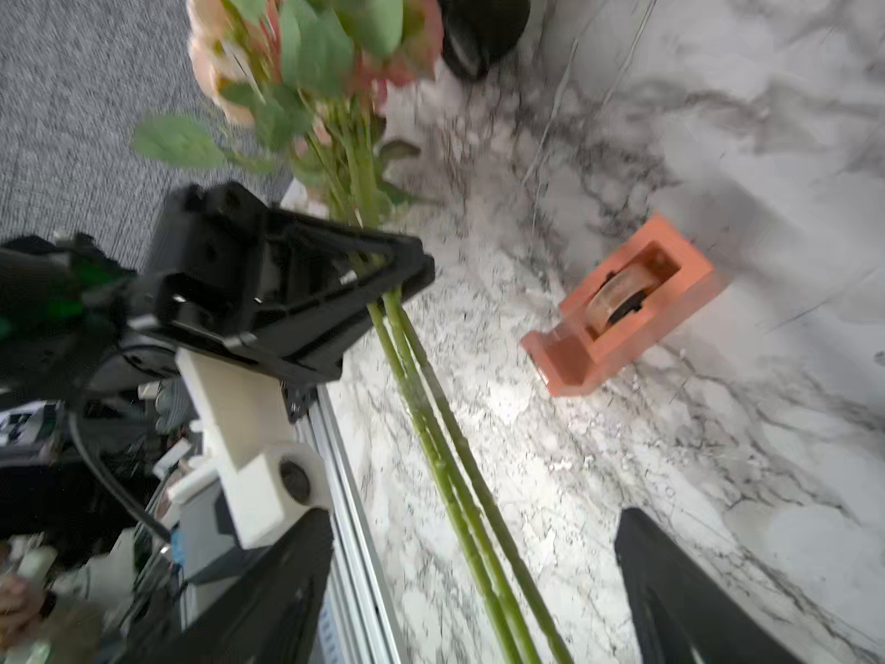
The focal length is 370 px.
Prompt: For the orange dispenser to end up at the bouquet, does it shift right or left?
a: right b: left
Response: b

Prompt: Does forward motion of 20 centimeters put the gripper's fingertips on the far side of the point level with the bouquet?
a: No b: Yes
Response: b

